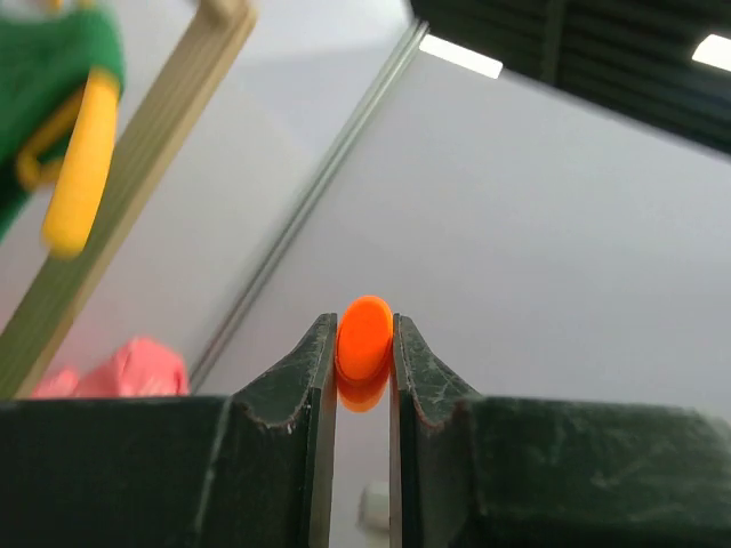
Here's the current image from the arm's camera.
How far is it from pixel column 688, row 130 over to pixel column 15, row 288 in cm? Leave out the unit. 346.1
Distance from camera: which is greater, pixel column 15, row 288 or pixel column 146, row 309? pixel column 146, row 309
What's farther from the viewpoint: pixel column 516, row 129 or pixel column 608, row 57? pixel column 608, row 57
